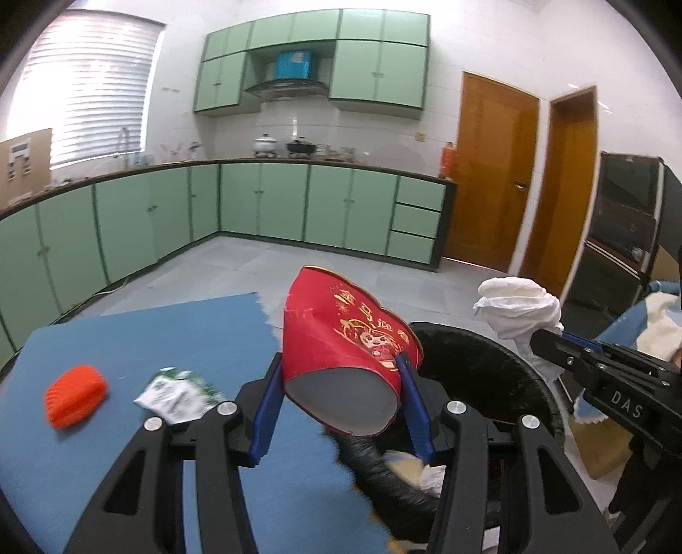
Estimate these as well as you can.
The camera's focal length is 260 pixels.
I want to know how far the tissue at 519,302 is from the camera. 0.147 metres
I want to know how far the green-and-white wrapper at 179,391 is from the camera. 0.220 metres
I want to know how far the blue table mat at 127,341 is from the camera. 0.311 metres
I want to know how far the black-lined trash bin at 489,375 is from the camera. 0.387 metres
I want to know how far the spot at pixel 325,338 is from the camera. 0.095 metres
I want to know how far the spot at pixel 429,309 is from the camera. 1.514 metres
